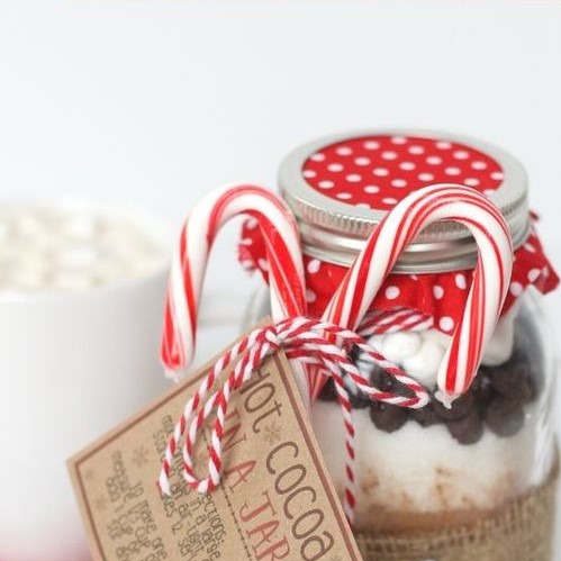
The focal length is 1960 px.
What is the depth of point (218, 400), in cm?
51.4
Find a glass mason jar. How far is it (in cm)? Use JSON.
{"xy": [428, 466], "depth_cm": 53.7}
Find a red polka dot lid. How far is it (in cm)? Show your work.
Pixel: (372, 190)
Edge pixels: (246, 222), (536, 235)
Span in pixels = sqrt((536 - 246)**2 + (235 - 222)**2) = 290 px
Actual span ~ 7.9 cm
Distance = focal length * actual span / span in pixels = 1960 * 7.9 / 290 = 53.4 cm
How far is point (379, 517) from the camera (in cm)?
54.5
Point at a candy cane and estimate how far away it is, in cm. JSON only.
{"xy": [183, 355], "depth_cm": 54.0}
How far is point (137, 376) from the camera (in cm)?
63.3
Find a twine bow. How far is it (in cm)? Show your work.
Pixel: (309, 352)
Edge pixels: (168, 444), (426, 323)
Span in pixels = sqrt((426 - 168)**2 + (444 - 323)**2) = 285 px
Actual span ~ 7.5 cm
Distance = focal length * actual span / span in pixels = 1960 * 7.5 / 285 = 51.6 cm
